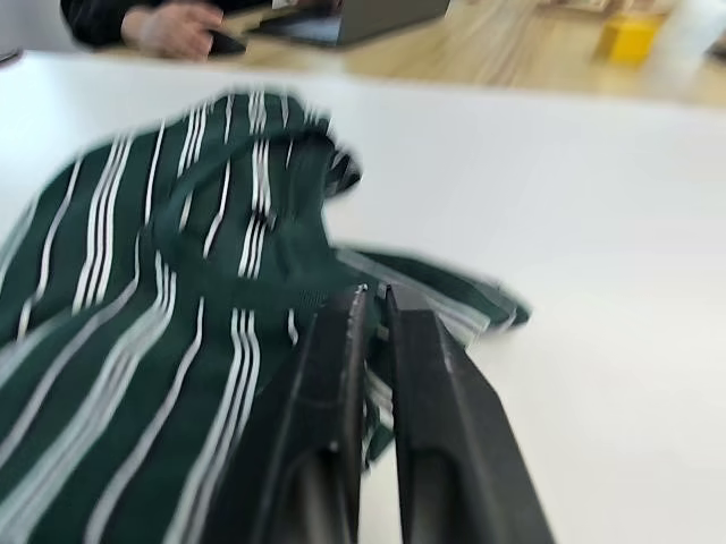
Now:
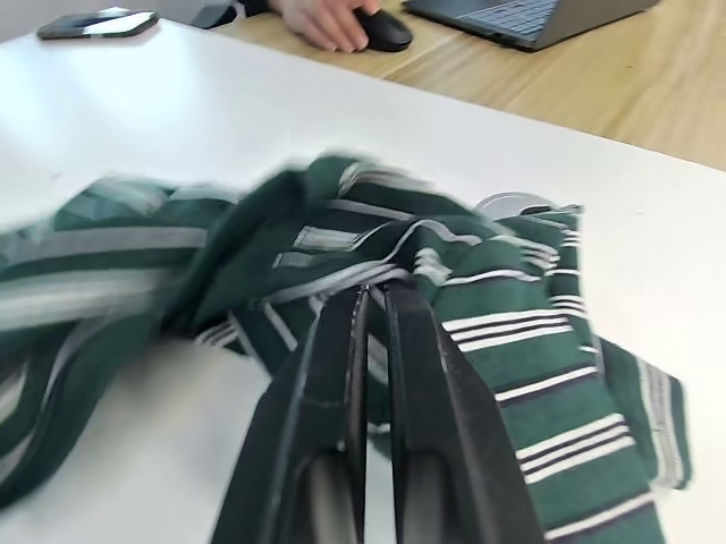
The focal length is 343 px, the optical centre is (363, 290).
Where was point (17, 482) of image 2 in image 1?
out of view
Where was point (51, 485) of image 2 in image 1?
out of view
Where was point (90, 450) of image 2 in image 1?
out of view
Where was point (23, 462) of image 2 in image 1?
out of view
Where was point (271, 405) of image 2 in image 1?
on the gripper
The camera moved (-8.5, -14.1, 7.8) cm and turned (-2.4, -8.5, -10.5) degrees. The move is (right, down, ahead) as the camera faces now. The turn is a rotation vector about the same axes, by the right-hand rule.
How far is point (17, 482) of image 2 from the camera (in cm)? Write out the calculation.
In image 1: out of view, so can't triangulate
Estimated depth ≈ 12.3 cm
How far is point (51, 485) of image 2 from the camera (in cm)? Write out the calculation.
In image 1: out of view, so can't triangulate
Estimated depth ≈ 12.9 cm
